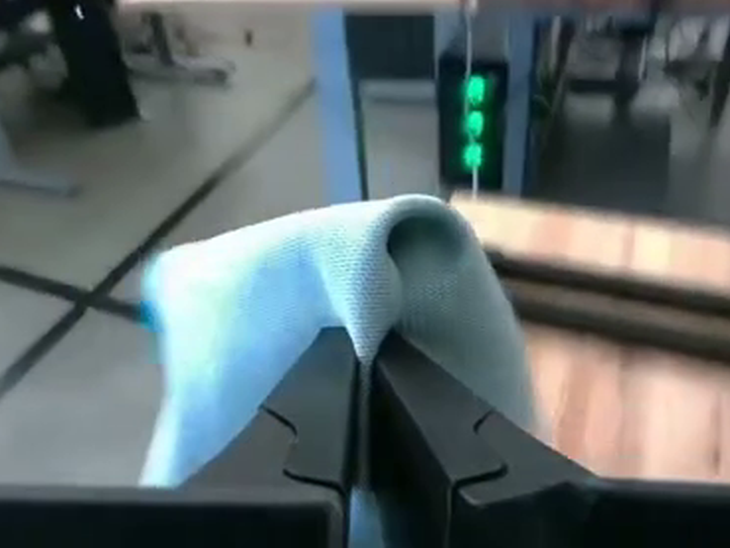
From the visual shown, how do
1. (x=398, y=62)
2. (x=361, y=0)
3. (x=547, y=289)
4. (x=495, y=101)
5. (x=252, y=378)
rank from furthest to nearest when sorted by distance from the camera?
(x=398, y=62)
(x=495, y=101)
(x=361, y=0)
(x=547, y=289)
(x=252, y=378)

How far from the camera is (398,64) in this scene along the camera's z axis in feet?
9.206

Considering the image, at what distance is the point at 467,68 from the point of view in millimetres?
1940

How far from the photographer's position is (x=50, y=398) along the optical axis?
1675mm

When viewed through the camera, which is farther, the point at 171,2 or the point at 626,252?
the point at 171,2

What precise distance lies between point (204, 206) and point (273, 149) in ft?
1.555

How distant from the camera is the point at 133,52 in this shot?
11.978ft

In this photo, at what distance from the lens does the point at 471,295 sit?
0.112m

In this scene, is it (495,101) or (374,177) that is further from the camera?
(374,177)

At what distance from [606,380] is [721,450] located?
91mm

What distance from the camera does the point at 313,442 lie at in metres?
0.067

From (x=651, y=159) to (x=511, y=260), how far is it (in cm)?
182.2

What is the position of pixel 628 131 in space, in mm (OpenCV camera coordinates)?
(937, -515, 2376)

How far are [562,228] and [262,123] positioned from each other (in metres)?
2.403

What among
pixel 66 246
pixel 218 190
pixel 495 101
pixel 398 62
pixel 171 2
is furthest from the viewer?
pixel 398 62

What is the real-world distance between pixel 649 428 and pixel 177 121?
2856 mm

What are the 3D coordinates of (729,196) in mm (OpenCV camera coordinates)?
(1099, -237, 2043)

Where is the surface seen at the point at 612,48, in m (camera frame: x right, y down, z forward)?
(0.928, -0.856, 2.484)

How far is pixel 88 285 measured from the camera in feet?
6.743

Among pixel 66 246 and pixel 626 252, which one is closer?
pixel 626 252

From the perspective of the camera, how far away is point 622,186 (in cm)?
212.5

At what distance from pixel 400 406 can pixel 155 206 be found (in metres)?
2.487

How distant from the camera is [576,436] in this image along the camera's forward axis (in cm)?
50.6
